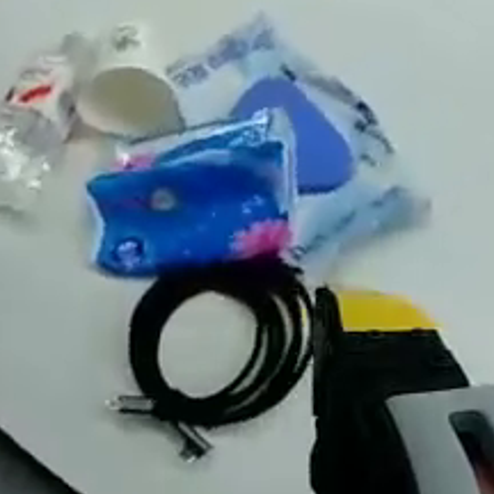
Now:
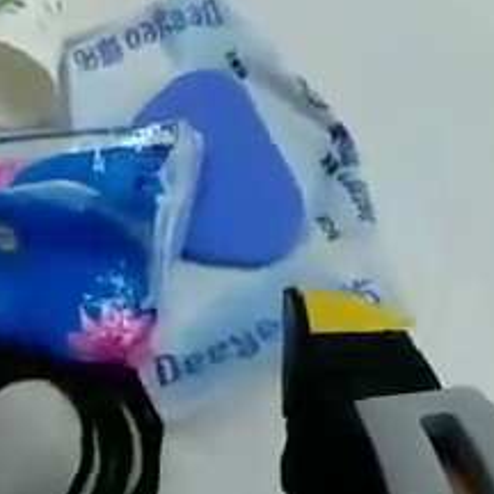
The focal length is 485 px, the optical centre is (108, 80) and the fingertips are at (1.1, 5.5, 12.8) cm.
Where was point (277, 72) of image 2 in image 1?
[317, 75]
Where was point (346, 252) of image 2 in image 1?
[382, 174]
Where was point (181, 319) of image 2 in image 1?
[298, 224]
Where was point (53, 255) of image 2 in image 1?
[206, 203]
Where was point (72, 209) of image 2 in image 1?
[219, 165]
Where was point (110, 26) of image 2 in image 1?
[195, 56]
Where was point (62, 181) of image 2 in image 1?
[209, 150]
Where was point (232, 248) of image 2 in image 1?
[314, 179]
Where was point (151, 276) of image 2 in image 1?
[281, 197]
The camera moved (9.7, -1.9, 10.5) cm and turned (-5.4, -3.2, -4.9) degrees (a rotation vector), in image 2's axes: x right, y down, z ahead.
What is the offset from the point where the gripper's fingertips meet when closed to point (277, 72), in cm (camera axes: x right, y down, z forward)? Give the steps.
Same point in image 1: (317, 75)
Lens distortion: too large to triangulate
Depth ≈ 24.9 cm
Right of the camera ≈ 9.1 cm
Down from the camera ≈ -0.4 cm
Offset = (right, down, depth) - fingertips = (9.1, -0.4, 24.9) - (1.1, 5.5, 12.8) = (8.0, -5.9, 12.1) cm
Between the fingers? no
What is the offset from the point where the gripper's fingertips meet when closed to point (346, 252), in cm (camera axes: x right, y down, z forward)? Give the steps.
Same point in image 1: (382, 174)
Lens distortion: noticeable, but triangulation still works here
Corrected for the turn = (382, 174) rotated by (5.4, 3.2, 4.9) degrees = (407, 154)
Parallax in y = 154 - 252 = -98 px
Pixels from centre = 154 - 80 = 74 px
Depth = (focal length · move down - pixels from centre · move ahead) / parallax = (485 · (-1.9) - 74 · 10.5) / (-98) = (-921.5 - 777) / (-98) = -1698.5 / (-98) = 17.3 cm
Right of the camera ≈ 9.8 cm
Down from the camera ≈ 7.1 cm
Offset = (right, down, depth) - fingertips = (9.8, 7.1, 17.3) - (1.1, 5.5, 12.8) = (8.7, 1.6, 4.5) cm
Between the fingers? no
